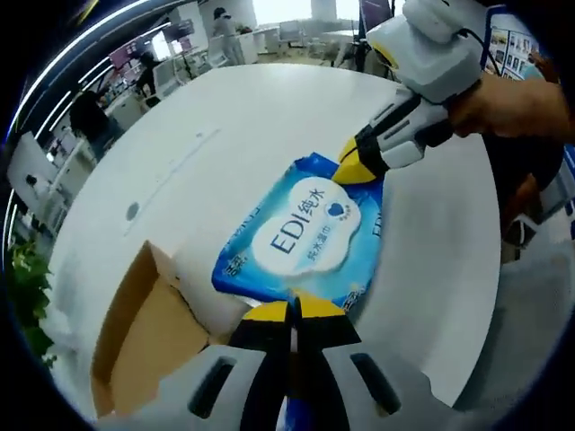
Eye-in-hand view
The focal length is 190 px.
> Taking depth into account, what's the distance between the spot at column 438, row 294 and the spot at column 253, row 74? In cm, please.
74.3 centimeters
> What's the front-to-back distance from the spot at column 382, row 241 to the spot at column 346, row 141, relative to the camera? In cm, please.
8.6 centimeters
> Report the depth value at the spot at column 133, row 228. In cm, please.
24.6 centimeters
